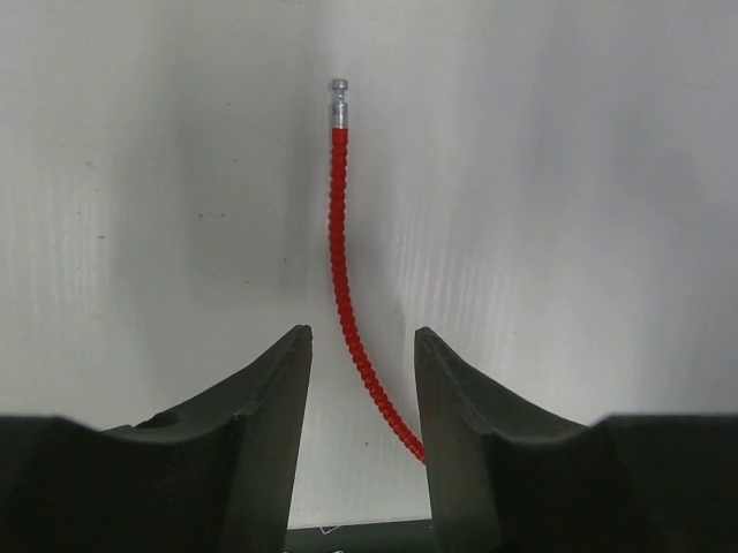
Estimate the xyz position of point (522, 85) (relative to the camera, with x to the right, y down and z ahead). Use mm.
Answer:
(56, -73, 164)

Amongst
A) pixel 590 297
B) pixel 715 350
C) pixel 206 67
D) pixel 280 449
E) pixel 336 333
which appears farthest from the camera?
pixel 715 350

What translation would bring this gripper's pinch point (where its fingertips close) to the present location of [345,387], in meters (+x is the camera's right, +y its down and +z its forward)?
(-0.006, 0.021, 0.019)

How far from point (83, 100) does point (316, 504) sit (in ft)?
0.53

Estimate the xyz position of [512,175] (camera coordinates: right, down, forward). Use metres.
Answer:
(0.053, -0.041, 0.169)

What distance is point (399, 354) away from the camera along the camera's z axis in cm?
17.1

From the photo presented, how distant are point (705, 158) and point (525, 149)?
8.6cm

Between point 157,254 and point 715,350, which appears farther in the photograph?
point 715,350

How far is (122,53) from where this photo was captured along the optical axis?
5.26 inches

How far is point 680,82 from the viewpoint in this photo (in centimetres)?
17.9

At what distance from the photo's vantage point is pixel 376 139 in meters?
0.15

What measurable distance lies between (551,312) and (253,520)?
14.4cm

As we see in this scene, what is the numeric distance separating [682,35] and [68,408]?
266mm

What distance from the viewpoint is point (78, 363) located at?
0.15 m

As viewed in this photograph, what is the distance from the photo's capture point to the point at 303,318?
160 mm

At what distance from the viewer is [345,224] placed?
0.16 metres

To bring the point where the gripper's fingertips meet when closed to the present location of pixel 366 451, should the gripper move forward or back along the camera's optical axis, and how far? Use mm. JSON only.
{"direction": "forward", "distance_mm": 26}

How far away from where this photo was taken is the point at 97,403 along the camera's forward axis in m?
0.15

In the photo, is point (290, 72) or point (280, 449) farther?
point (290, 72)

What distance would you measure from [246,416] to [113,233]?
9.5 centimetres

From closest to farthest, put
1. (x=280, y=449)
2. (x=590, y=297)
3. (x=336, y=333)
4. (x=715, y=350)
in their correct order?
(x=280, y=449) → (x=336, y=333) → (x=590, y=297) → (x=715, y=350)

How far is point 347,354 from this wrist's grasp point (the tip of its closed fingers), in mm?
20

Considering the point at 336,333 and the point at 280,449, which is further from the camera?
the point at 336,333

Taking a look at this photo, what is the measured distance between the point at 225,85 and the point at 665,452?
0.15 metres

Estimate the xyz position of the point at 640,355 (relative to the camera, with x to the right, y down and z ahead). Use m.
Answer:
(0.120, 0.032, 0.198)

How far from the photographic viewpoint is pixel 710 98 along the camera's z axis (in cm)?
18.4

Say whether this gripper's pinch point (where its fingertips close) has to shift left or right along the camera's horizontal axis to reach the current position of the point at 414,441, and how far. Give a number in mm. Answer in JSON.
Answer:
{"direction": "right", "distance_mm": 20}
